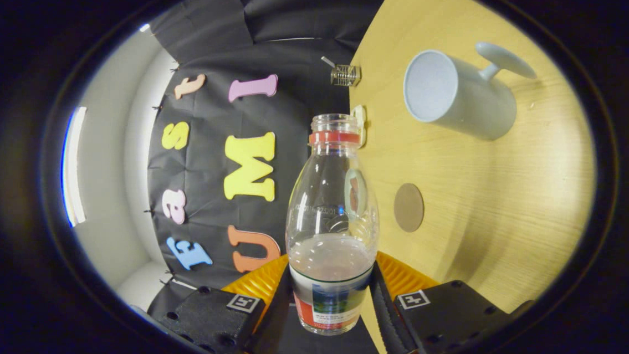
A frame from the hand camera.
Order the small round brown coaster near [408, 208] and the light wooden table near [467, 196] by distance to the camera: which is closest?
light wooden table
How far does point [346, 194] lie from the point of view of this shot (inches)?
4
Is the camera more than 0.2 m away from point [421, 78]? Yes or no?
no
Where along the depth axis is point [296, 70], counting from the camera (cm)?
83
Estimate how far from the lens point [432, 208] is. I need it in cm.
25
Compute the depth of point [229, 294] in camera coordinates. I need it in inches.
3
